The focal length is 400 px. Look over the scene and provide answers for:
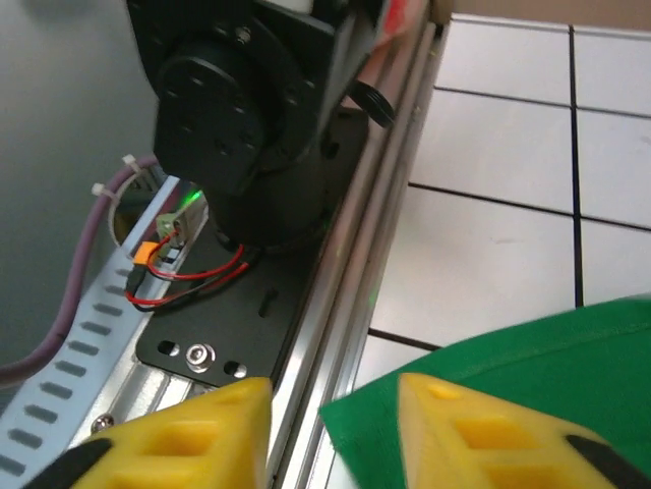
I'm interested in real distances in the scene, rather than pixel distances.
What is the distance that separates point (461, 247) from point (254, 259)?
0.114 meters

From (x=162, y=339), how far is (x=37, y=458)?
0.231 ft

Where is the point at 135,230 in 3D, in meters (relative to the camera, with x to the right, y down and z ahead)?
(-0.115, -0.011, 0.243)

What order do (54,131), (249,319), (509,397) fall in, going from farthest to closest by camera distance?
(54,131)
(249,319)
(509,397)

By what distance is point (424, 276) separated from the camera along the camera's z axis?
0.214 metres

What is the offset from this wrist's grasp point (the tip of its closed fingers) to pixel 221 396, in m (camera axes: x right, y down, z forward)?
(-0.023, -0.005, -0.013)

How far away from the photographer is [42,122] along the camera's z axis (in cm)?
28.5

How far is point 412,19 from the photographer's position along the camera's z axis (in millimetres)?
318

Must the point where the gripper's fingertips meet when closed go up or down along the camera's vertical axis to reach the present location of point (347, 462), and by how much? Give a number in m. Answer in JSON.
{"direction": "down", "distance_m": 0.054}

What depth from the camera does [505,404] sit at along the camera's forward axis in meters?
0.072

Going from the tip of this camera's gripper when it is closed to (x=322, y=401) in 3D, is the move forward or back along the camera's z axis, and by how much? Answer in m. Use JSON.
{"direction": "forward", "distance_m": 0.090}

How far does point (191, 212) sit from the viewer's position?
0.764 feet

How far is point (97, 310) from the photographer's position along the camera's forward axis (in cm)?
21.3

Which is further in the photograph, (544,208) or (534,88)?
(534,88)

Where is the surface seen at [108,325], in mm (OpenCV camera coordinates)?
(-113, 40, 208)

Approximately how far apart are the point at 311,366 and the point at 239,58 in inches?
5.39

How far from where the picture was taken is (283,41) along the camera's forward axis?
106 millimetres

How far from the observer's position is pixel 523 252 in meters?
0.219

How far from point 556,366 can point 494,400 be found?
0.127 meters

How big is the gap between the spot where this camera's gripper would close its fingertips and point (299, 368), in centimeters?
9.9

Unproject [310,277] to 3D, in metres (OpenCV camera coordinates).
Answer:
(-0.008, 0.015, 0.211)

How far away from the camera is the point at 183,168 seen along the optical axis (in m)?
0.155

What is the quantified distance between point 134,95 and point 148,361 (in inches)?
9.51

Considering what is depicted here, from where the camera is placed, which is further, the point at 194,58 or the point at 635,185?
the point at 635,185

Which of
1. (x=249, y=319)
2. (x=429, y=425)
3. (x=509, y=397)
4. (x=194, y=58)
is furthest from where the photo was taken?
(x=249, y=319)

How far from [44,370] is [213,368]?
0.089 meters
